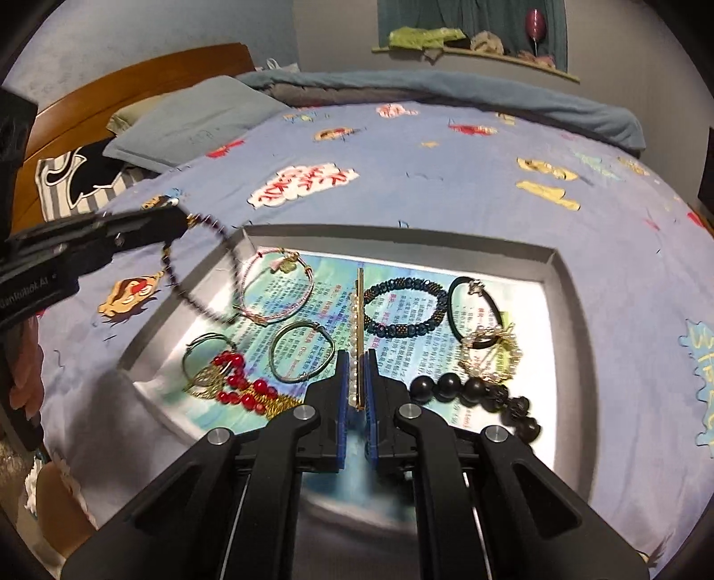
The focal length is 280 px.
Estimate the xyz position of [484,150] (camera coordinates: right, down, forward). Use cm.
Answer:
(25.4, -27.6, 43.7)

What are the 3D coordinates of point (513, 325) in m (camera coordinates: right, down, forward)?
(0.109, 0.022, 0.164)

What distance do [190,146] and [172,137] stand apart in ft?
0.315

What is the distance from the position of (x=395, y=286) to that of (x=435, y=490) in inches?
6.58

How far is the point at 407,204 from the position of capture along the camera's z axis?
1.000 feet

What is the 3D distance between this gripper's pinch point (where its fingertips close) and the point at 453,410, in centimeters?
6.1

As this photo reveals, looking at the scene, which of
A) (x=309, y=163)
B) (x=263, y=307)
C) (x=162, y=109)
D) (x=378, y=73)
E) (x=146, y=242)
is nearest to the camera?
(x=146, y=242)

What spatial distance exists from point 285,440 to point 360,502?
0.241 ft

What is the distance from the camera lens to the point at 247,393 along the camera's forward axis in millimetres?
157

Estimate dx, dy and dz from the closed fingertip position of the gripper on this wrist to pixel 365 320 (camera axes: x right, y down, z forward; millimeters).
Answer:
(7, -17, 60)

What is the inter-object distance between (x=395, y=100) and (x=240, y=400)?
3.582 feet

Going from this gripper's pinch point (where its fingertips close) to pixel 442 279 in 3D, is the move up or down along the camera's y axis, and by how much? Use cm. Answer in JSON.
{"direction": "up", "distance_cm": 4.7}

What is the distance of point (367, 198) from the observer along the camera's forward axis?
327 mm

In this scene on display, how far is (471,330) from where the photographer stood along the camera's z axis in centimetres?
16.9

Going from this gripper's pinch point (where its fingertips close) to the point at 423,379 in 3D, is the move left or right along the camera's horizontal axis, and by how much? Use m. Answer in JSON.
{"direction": "right", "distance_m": 0.037}

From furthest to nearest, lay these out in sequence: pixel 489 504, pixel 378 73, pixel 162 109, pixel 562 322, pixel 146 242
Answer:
1. pixel 378 73
2. pixel 162 109
3. pixel 562 322
4. pixel 146 242
5. pixel 489 504

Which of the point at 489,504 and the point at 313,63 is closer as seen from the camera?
the point at 489,504

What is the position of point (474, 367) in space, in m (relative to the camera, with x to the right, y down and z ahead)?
(0.073, 0.045, 0.149)

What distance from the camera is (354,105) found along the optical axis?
86.9 cm

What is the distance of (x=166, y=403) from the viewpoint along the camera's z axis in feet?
0.489

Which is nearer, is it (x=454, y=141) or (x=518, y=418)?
(x=518, y=418)

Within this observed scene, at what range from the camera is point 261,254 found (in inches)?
10.54

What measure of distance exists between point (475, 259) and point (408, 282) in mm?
57

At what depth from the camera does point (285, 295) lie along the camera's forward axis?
22.3 cm

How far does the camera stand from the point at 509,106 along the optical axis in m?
0.713

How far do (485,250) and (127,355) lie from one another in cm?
28.9

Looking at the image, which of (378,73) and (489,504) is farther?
(378,73)
